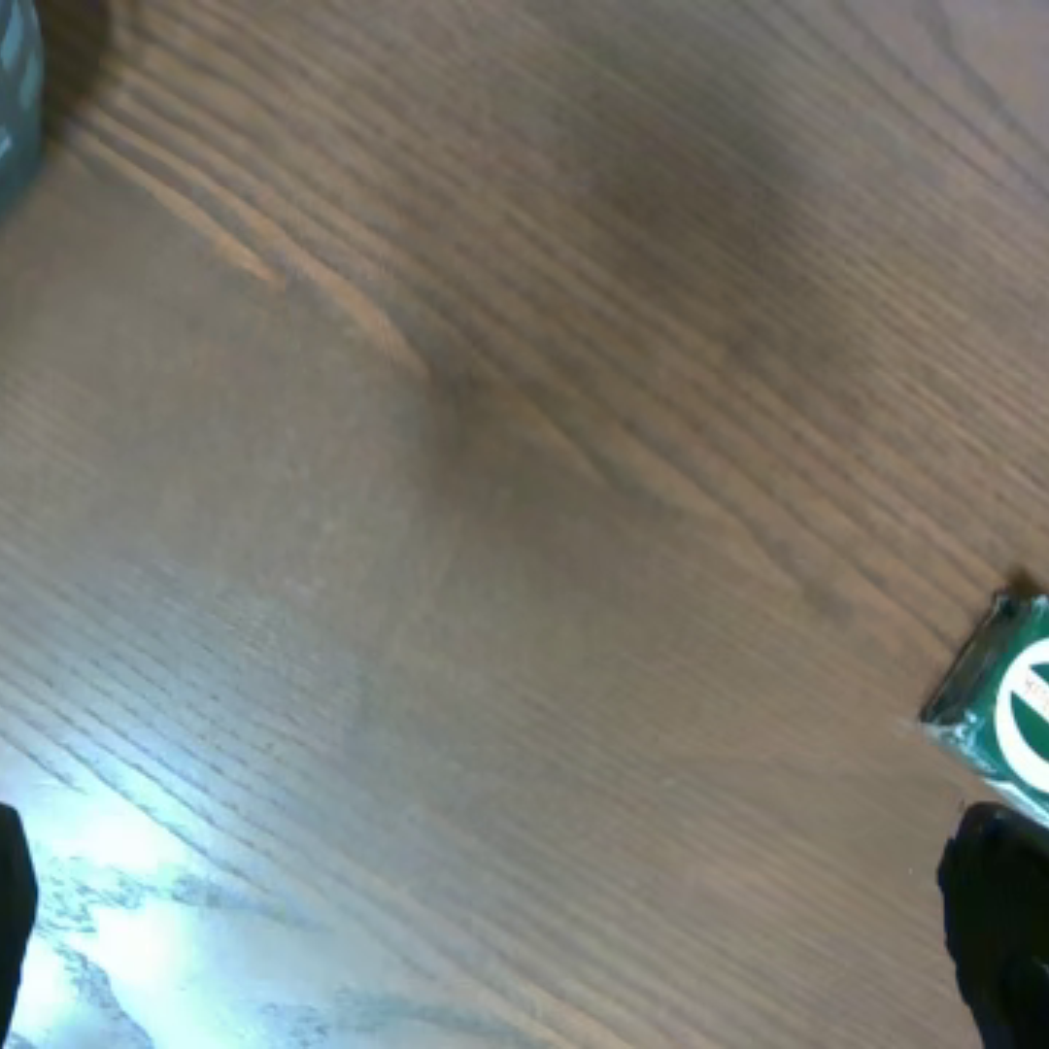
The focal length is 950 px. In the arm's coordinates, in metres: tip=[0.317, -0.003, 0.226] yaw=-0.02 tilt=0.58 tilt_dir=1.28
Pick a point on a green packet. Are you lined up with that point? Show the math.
Green packet: at (1044, 709)
Spot straight below the gripper: (355, 692)
Error right in the image: about 0.248 m
Error up in the image: about -0.004 m
Image right, in the arm's axes = (cos(yaw), sin(yaw)) = (cos(-0.02), sin(-0.02)) = (1.000, -0.020)
Image up, in the arm's axes = (-sin(yaw), cos(yaw)) = (0.020, 1.000)
Move = error right * image right + error up * image up = 0.248 * (1.000, -0.020) + (-0.004) * (0.020, 1.000) = (0.248, -0.009) m
Target = tip + move = (0.317, -0.003) + (0.248, -0.009) = (0.565, -0.012) m
Length of the move = sqrt(0.248^2 + (-0.009)^2) = 0.248 m
Lined up (within 0.02 m)? 0.248 >= 0.02, so no
